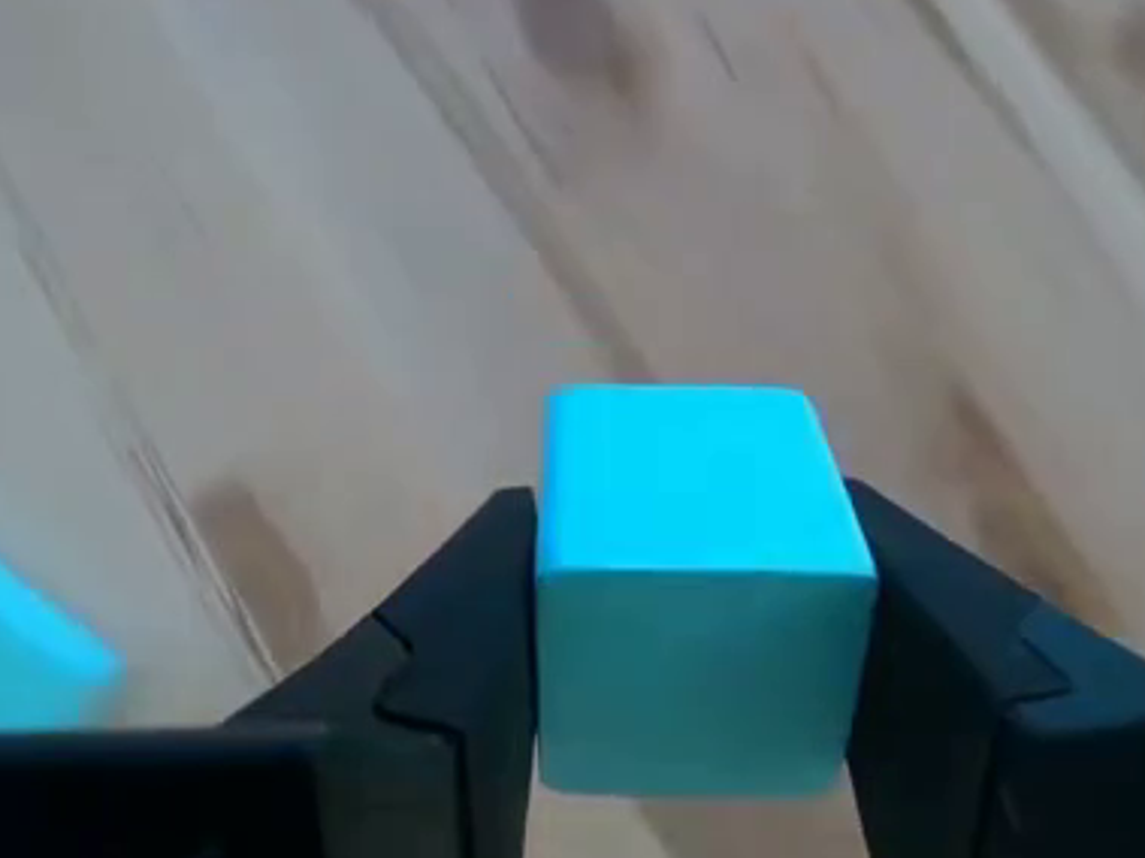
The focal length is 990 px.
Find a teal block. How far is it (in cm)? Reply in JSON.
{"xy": [690, 584], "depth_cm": 8.1}
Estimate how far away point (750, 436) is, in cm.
9.8
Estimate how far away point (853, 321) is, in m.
0.17
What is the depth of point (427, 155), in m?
0.18
